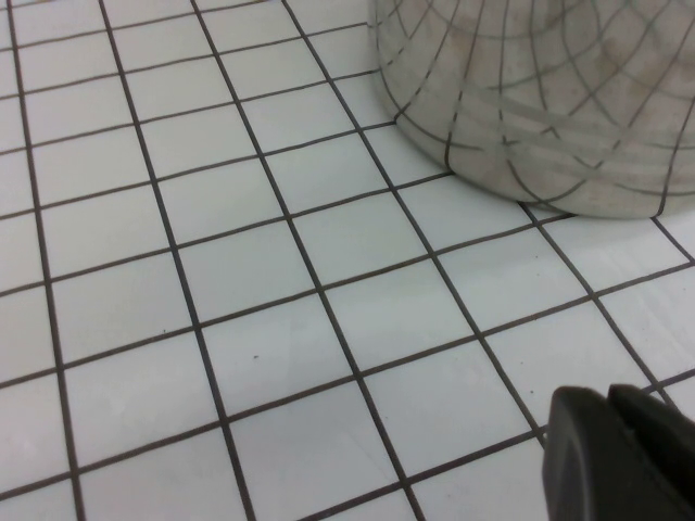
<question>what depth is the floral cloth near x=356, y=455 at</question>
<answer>Floral cloth not visible.</answer>
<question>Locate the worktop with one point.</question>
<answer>x=216, y=271</answer>
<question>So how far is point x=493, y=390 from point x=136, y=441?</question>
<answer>13 centimeters.</answer>
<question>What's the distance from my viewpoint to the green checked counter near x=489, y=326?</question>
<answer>Not in this picture.</answer>
